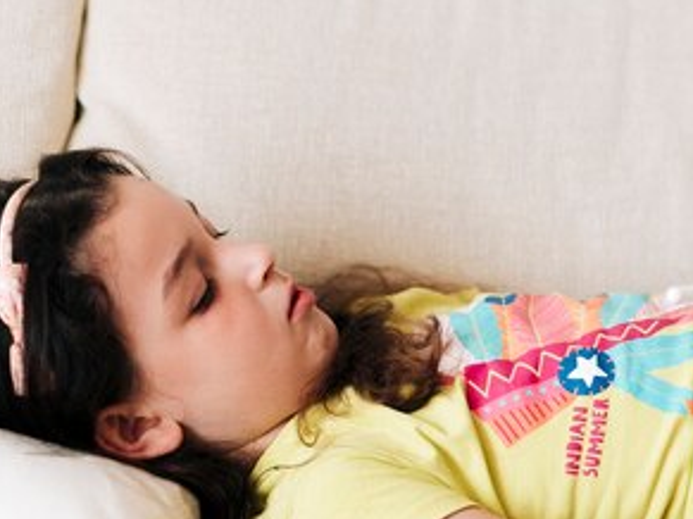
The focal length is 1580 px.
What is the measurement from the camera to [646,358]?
1.25 metres

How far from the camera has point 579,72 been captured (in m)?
1.46

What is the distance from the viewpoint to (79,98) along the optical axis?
156cm

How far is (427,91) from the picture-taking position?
1459 millimetres

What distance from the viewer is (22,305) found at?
118cm

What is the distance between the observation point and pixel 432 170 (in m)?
1.44

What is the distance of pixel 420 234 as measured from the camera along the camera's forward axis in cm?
144

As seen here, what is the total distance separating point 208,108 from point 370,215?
0.18 meters

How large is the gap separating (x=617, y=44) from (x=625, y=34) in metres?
0.01

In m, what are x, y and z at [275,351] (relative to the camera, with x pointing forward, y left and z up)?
(1.24, 0.06, -0.07)

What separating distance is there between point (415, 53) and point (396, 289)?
0.74ft

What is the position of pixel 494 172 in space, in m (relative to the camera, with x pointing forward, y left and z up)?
(1.44, -0.14, 0.08)

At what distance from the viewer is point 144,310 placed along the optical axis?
47.6 inches

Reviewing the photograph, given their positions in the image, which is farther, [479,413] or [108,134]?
[108,134]

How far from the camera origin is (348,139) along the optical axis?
1.45 metres

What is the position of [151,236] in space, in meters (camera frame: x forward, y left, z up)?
(1.22, 0.15, 0.02)

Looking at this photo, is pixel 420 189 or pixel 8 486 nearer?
pixel 8 486

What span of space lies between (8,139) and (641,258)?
0.61 metres

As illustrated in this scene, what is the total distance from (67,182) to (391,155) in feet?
1.07

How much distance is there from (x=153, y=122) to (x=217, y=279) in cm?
30
